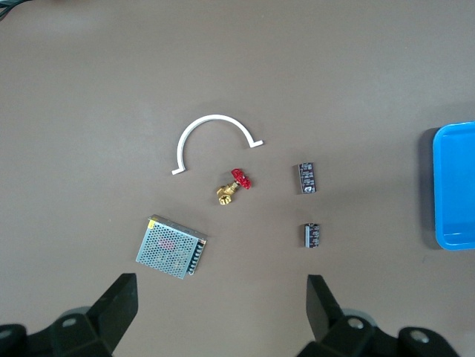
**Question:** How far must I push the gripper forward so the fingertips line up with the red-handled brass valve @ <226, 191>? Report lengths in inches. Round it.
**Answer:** 17

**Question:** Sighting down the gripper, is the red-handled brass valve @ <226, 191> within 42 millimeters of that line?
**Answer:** Yes.

